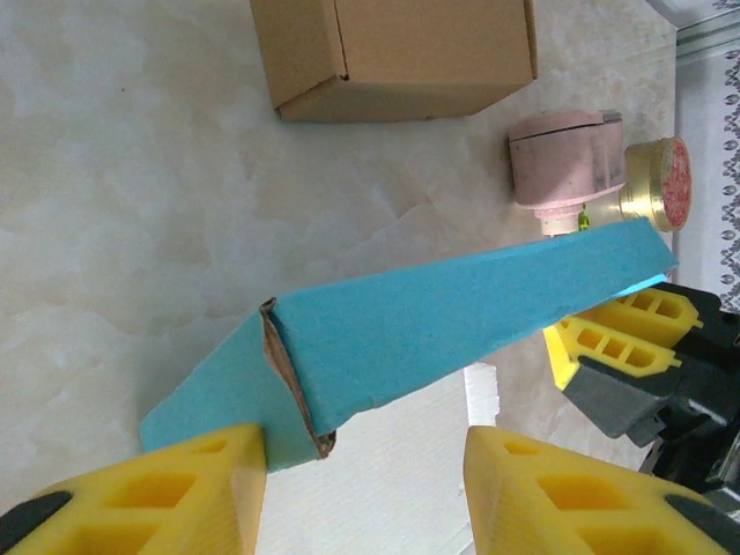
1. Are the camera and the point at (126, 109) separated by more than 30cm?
nope
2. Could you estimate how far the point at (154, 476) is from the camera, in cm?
7.1cm
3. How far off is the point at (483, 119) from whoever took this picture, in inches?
12.5in
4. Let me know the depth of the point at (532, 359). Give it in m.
0.369m
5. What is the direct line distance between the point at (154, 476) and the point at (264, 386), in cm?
2.9cm
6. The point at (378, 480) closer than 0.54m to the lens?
yep
